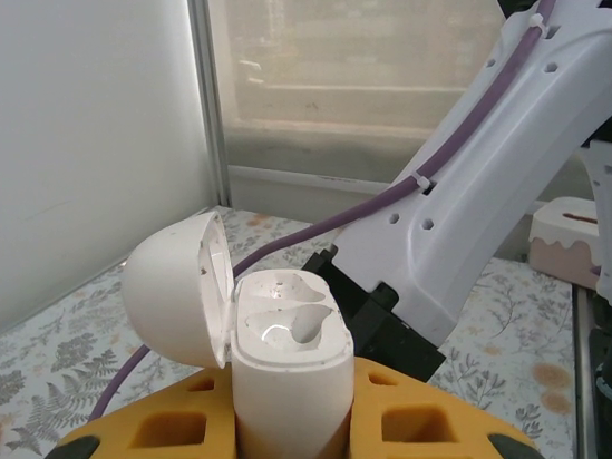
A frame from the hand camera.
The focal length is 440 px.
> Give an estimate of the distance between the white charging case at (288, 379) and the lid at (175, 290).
2.2 cm
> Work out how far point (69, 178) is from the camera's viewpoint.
73.4 cm
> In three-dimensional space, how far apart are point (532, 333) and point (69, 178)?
75.1 cm
